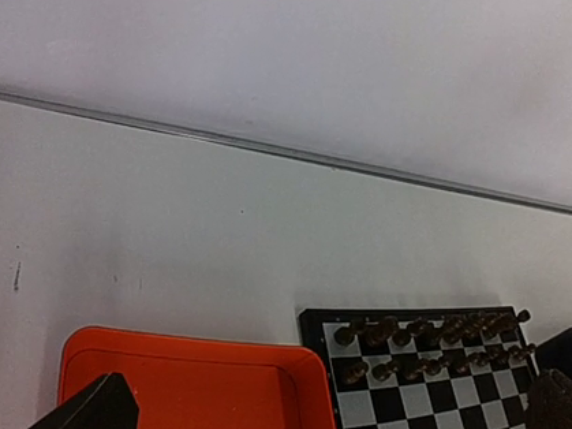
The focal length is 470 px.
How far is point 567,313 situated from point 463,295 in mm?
210

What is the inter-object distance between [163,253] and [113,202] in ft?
0.216

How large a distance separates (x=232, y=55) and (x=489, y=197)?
475 mm

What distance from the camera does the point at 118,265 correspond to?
1.225 ft

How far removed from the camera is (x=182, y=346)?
0.315 meters

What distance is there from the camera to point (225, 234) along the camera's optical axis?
43.7cm

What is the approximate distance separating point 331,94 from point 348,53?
5.8cm

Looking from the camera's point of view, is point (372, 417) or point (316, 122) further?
point (316, 122)

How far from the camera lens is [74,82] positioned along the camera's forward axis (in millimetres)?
440

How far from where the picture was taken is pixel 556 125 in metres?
0.591

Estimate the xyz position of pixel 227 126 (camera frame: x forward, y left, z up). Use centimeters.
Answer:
(52.1, 6.8, 10.0)

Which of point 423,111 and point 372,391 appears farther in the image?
point 423,111

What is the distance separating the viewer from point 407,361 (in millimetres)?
414

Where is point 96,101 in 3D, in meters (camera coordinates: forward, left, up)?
(0.465, 0.207, 0.117)

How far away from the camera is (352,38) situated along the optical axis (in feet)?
1.449

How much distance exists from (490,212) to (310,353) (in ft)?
1.396

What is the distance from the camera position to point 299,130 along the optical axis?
54.3cm

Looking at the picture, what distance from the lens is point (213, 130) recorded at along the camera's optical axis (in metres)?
0.524

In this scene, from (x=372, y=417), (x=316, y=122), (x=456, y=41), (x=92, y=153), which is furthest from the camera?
(x=316, y=122)

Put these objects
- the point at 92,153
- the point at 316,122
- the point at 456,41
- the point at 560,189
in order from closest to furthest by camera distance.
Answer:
the point at 92,153
the point at 456,41
the point at 316,122
the point at 560,189

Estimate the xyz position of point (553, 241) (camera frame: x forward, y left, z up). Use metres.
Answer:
(0.669, -0.433, -0.052)

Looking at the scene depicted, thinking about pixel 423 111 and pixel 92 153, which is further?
pixel 423 111

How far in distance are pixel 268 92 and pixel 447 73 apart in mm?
206
